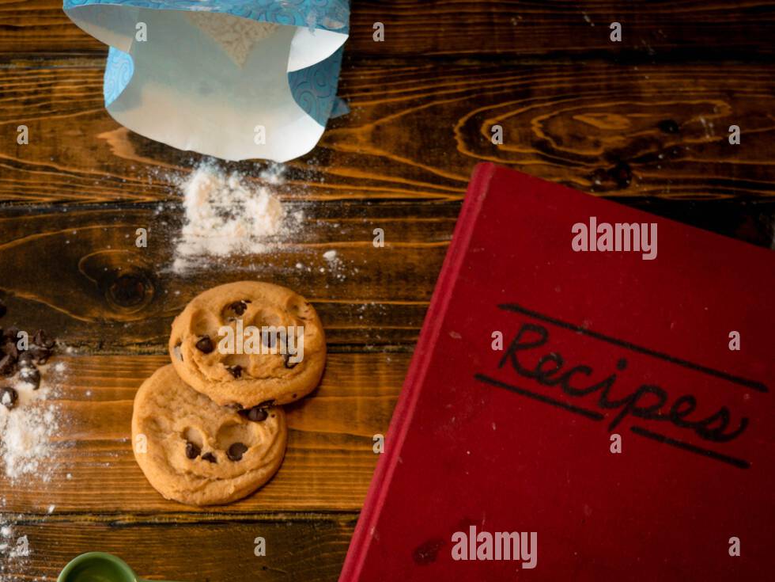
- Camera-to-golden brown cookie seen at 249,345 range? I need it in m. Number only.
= 0.574
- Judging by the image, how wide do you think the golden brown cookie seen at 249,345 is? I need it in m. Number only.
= 0.072
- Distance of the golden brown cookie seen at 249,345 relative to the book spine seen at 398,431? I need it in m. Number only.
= 0.079
